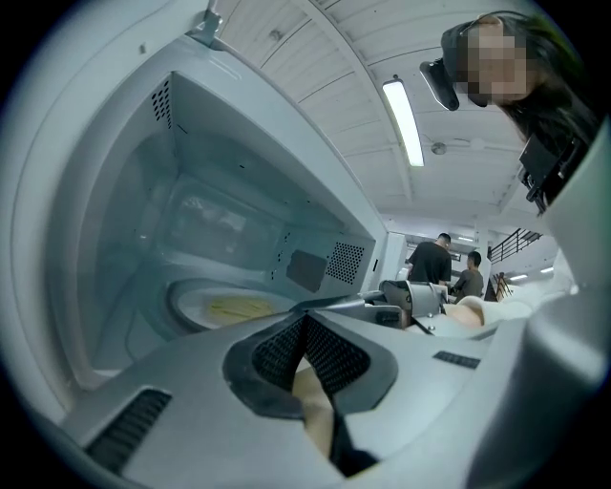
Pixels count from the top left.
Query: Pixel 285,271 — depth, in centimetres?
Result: Approx. 35.2 cm.
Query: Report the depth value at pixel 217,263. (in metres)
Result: Approx. 0.310 m.
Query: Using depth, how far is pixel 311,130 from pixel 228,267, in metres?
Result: Approx. 0.342 m.
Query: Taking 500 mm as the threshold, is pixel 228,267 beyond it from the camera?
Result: No.
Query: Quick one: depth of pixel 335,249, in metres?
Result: Approx. 0.273 m.
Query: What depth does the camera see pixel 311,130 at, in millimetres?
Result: Approx. 92 mm.
